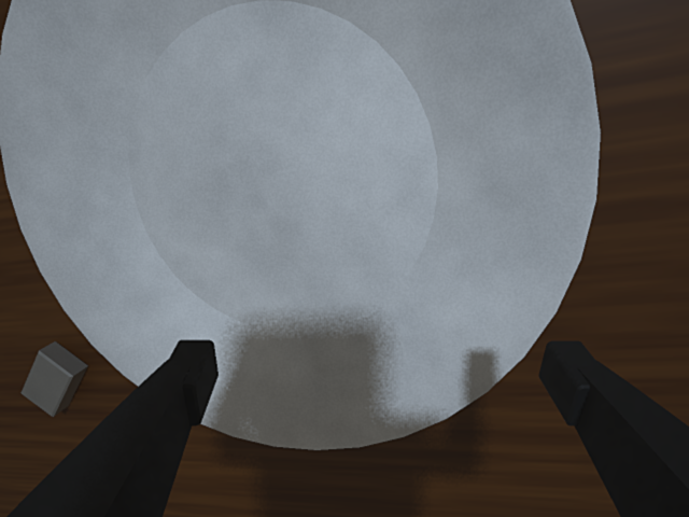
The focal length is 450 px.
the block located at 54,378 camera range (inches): 9
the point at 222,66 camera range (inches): 6
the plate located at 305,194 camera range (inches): 7
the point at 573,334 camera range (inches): 7
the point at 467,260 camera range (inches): 6
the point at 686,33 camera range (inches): 5
